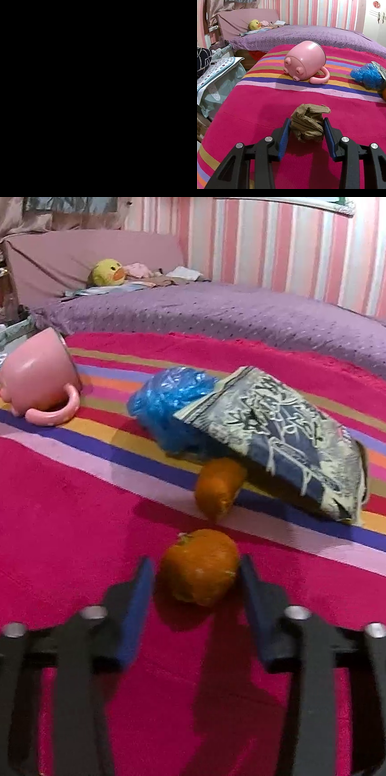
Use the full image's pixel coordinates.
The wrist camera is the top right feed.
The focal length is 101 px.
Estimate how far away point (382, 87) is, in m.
0.183
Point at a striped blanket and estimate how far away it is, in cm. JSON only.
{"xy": [257, 109], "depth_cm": 15.0}
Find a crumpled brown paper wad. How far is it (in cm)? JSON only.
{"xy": [309, 123], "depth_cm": 9.8}
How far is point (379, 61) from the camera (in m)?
0.305
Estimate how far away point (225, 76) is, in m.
0.403
